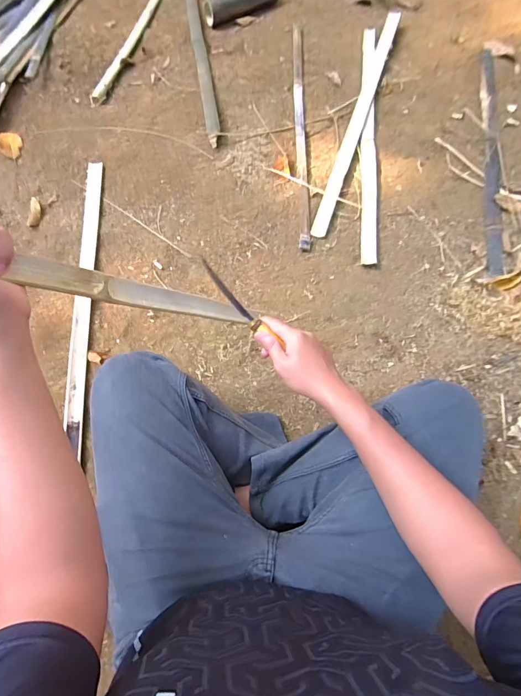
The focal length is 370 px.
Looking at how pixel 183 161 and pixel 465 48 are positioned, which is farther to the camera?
pixel 465 48

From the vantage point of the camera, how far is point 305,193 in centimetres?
100.6

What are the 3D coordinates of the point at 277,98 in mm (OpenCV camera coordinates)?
(40, -741, 1173)

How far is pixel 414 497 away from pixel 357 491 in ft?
0.314

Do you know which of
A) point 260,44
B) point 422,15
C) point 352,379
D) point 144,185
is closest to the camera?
point 352,379

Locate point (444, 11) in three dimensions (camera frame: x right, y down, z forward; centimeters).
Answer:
(60.9, -113.2, 141.0)

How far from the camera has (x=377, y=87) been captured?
1.209 meters

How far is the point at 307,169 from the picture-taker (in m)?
1.048

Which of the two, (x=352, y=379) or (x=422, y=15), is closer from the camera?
(x=352, y=379)

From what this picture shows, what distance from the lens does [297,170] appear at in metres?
1.044

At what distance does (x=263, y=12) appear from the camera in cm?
138.5

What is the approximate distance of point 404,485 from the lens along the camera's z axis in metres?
0.435

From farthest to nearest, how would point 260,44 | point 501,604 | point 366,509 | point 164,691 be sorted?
point 260,44, point 366,509, point 501,604, point 164,691

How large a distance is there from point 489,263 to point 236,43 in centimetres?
106.6

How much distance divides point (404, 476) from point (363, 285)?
56.4 cm

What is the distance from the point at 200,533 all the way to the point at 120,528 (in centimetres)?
11.0

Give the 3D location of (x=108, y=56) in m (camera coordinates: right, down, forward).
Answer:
(-0.516, -0.964, 1.255)

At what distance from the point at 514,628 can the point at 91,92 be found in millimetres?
1505

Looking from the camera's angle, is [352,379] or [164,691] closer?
[164,691]

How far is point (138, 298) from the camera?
48.6cm

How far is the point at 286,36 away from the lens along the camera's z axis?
1.295 meters

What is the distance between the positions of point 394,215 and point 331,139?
0.310 metres

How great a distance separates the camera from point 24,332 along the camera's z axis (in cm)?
33.2
